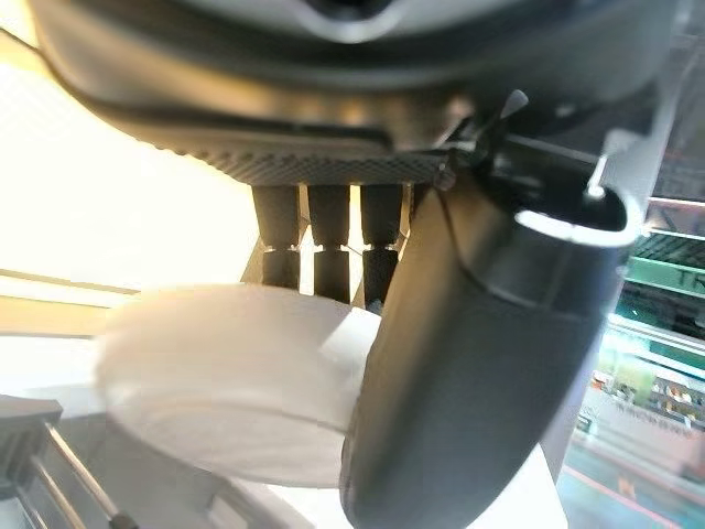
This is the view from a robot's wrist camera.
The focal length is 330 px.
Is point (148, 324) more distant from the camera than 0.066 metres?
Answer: yes
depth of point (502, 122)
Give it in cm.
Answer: roughly 5.3 centimetres
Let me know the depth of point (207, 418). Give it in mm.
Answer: roughly 108 millimetres
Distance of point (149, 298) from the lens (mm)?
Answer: roughly 110 millimetres
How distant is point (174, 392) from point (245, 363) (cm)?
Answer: roughly 2.2 centimetres
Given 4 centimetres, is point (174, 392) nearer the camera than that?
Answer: no
